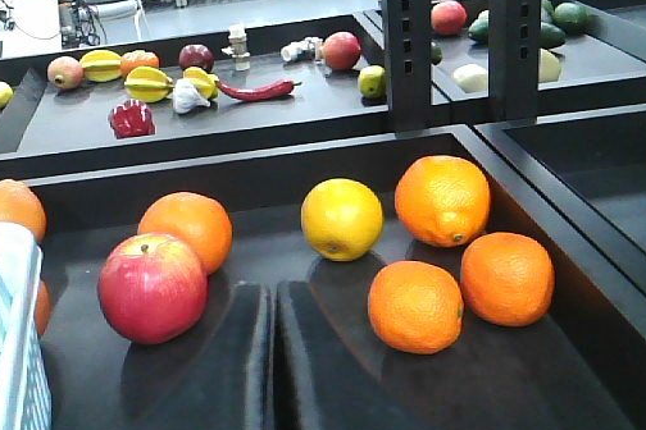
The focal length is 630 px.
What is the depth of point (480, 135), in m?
0.758
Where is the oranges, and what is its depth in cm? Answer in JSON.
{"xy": [415, 306], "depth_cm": 48.0}
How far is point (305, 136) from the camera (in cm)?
88.1
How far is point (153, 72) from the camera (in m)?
1.274
